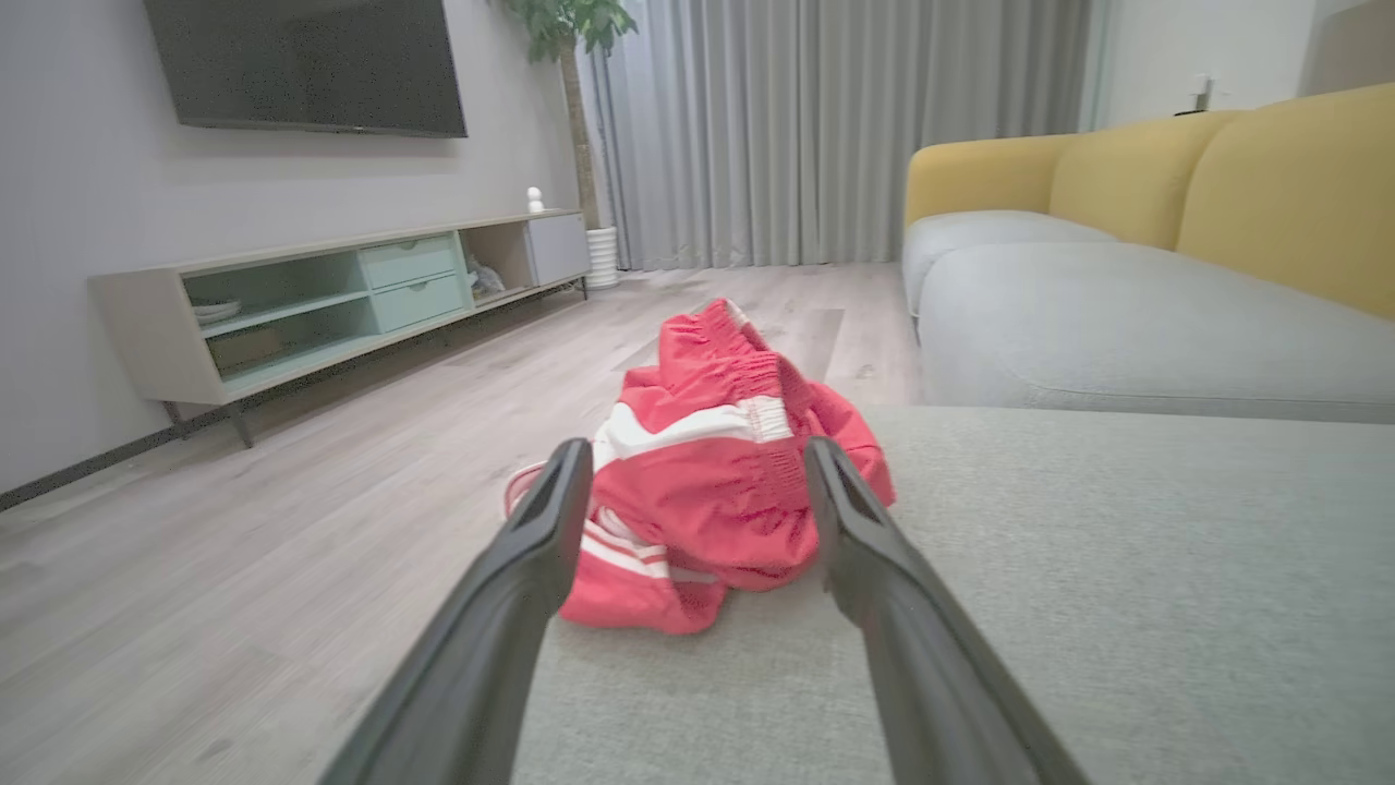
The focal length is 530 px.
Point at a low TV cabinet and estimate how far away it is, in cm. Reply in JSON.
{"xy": [328, 296], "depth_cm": 177.0}
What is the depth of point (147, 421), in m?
1.527
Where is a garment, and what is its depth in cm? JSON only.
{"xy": [707, 480], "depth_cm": 24.2}
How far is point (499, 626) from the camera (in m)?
0.067
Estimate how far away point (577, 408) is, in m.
1.576
